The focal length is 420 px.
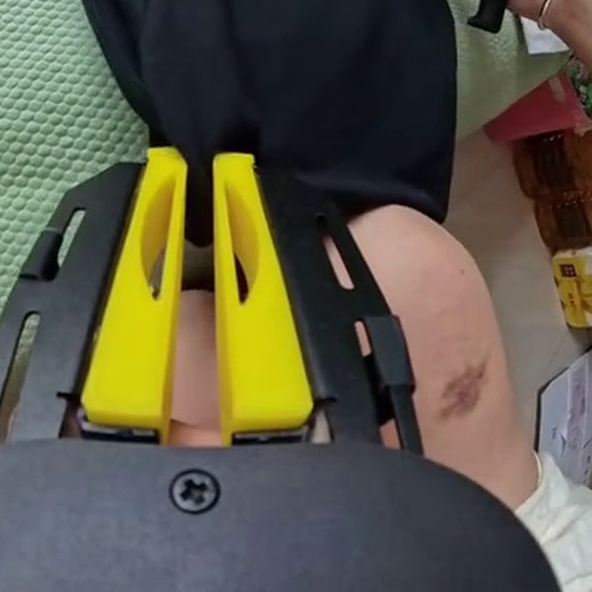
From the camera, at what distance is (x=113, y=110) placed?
0.761 feet

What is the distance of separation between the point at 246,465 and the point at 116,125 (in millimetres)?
246

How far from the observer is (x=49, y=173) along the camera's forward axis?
221 mm

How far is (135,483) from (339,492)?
2.8cm

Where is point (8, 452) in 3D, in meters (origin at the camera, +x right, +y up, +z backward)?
(-0.040, -0.026, -0.051)

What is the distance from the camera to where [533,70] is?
528 millimetres

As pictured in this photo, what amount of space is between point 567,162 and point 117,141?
1470 mm

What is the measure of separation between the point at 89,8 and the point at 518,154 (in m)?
1.495

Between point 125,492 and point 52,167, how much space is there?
0.237 meters

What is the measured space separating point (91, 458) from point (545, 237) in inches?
68.12

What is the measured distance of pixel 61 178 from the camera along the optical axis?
0.226 meters

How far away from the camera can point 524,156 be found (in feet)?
4.321

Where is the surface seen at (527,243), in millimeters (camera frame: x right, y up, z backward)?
(852, 140, -1426)

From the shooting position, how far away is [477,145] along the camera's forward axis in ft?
4.147

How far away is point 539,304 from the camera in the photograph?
1495mm

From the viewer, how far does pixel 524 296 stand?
1.441 m

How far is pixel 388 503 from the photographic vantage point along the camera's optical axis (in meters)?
0.060

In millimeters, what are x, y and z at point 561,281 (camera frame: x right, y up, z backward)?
(1044, -10, -1505)
